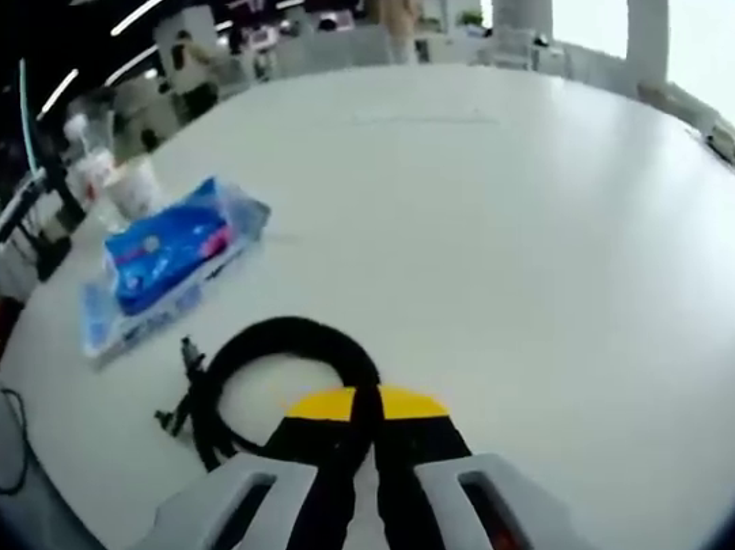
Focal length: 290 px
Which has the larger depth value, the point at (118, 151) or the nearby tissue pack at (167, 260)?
The point at (118, 151).
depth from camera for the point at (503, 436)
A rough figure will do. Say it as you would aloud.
Eleven centimetres.
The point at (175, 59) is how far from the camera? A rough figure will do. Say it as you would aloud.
One hundred eighty-five centimetres.
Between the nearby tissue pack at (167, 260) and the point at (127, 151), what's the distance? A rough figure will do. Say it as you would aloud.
Four hundred sixty-seven centimetres.
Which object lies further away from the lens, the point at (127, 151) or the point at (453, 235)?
The point at (127, 151).
